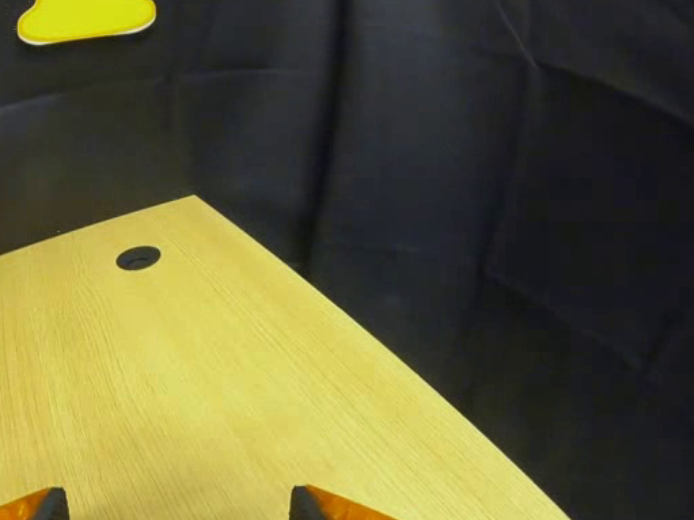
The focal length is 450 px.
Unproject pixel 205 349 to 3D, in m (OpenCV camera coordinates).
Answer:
(-0.117, 0.086, 0.346)

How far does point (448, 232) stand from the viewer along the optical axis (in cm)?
61.4

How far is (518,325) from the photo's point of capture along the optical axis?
0.60 meters

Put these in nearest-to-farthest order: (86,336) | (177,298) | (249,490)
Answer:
(249,490) → (86,336) → (177,298)

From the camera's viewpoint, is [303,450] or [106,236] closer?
[303,450]

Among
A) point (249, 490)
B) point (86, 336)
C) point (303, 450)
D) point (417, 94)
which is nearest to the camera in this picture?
point (249, 490)

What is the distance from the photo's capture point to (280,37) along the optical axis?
0.56 metres

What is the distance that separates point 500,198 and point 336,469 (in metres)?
0.45

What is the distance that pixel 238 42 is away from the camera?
0.53 metres

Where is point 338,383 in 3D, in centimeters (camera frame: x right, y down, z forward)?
(-0.2, 10.6, 32.6)

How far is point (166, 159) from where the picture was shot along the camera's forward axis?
0.57m

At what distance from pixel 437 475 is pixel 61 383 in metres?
0.31

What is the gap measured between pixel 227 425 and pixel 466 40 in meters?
0.57

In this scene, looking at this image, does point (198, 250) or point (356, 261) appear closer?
point (198, 250)

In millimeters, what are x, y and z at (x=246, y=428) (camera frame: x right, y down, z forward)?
(-64, 133, 280)

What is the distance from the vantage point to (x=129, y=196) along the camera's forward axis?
55.9 centimetres

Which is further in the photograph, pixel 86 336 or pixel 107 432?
pixel 86 336

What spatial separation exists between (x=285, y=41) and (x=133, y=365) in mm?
532

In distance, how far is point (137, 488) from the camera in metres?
0.22

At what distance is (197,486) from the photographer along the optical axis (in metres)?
0.23

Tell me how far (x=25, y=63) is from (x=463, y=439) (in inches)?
23.11

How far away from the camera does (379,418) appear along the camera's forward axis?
11.76 inches

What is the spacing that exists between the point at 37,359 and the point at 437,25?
650 mm
